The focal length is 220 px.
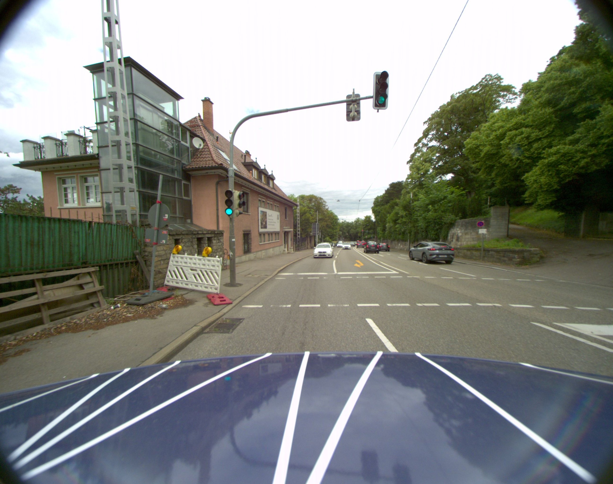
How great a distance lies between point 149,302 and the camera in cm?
488

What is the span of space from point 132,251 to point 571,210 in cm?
2615

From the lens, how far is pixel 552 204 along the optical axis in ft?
53.1

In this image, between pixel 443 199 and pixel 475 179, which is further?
pixel 475 179

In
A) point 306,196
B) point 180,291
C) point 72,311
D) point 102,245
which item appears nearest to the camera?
point 72,311

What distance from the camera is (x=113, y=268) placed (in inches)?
200

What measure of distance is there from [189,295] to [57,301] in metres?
2.72

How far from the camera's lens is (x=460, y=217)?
19878 mm

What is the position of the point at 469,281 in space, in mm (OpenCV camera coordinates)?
(6724, 1525, 8945)

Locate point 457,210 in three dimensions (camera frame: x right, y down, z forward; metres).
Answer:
(14.07, -3.17, 20.19)

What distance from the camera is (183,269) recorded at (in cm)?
637

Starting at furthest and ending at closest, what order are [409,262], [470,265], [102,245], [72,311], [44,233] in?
[409,262] > [470,265] > [102,245] > [72,311] > [44,233]

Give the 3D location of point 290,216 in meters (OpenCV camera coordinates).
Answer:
(-2.25, -3.66, 28.02)

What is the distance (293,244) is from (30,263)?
26.5 meters

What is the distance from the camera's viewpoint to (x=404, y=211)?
3558 centimetres

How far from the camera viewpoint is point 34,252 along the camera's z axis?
3617 mm

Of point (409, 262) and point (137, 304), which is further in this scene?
point (409, 262)

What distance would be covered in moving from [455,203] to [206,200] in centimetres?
2193

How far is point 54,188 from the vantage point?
11.2 meters

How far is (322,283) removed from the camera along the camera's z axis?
868 cm

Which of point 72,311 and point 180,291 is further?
point 180,291

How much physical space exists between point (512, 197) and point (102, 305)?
6243cm

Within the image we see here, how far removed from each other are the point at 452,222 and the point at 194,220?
21620 mm
